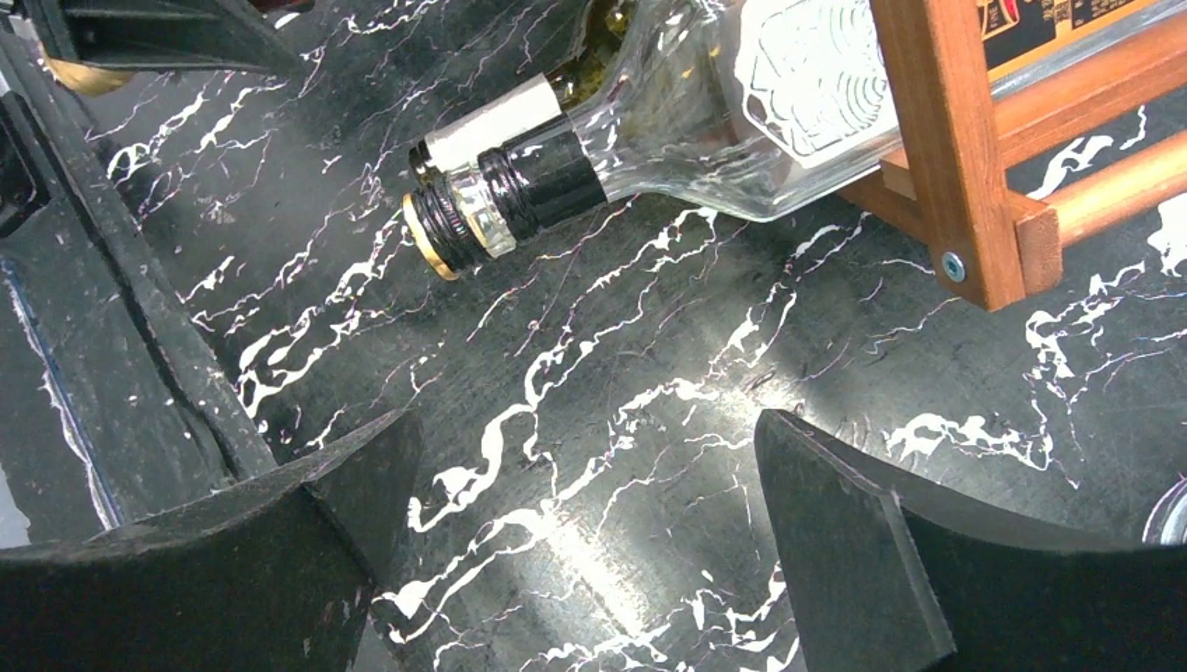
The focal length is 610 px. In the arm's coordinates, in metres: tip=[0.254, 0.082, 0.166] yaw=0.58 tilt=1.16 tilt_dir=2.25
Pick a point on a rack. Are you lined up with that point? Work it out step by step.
Rack: at (995, 234)
Spot straight below the gripper: (655, 467)
Error right in the image ~ 0.091 m
Error up in the image ~ 0.033 m
Image right, in the arm's axes = (cos(yaw), sin(yaw)) = (cos(0.58), sin(0.58)) = (0.836, 0.548)
Image up, in the arm's axes = (-sin(yaw), cos(yaw)) = (-0.548, 0.836)
Move = error right * image right + error up * image up = 0.091 * (0.836, 0.548) + 0.033 * (-0.548, 0.836) = (0.058, 0.077) m
Target = tip + move = (0.254, 0.082) + (0.058, 0.077) = (0.312, 0.159) m
Distance to move = sqrt(0.058**2 + 0.077**2) = 0.096 m
Lined up (within 0.02 m)? 0.096 >= 0.02, so no
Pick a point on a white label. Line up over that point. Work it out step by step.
White label: at (809, 70)
Spot straight below the gripper: (655, 467)
Error right in the image ~ 0.060 m
Error up in the image ~ 0.082 m
Image right, in the arm's axes = (cos(yaw), sin(yaw)) = (cos(0.58), sin(0.58)) = (0.836, 0.548)
Image up, in the arm's axes = (-sin(yaw), cos(yaw)) = (-0.548, 0.836)
Move = error right * image right + error up * image up = 0.060 * (0.836, 0.548) + 0.082 * (-0.548, 0.836) = (0.005, 0.101) m
Target = tip + move = (0.254, 0.082) + (0.005, 0.101) = (0.259, 0.183) m
Distance to move = sqrt(0.005**2 + 0.101**2) = 0.101 m
Lined up to begin with (within 0.02 m)? 0.101 >= 0.02, so no
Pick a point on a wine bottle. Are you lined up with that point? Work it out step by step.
Wine bottle: at (739, 119)
Spot straight below the gripper: (655, 467)
Error right in the image ~ 0.043 m
Error up in the image ~ 0.076 m
Image right, in the arm's axes = (cos(yaw), sin(yaw)) = (cos(0.58), sin(0.58)) = (0.836, 0.548)
Image up, in the arm's axes = (-sin(yaw), cos(yaw)) = (-0.548, 0.836)
Move = error right * image right + error up * image up = 0.043 * (0.836, 0.548) + 0.076 * (-0.548, 0.836) = (-0.006, 0.087) m
Target = tip + move = (0.254, 0.082) + (-0.006, 0.087) = (0.248, 0.169) m
Distance to move = sqrt((-0.006)**2 + 0.087**2) = 0.087 m
Lined up (within 0.02 m)? 0.087 >= 0.02, so no
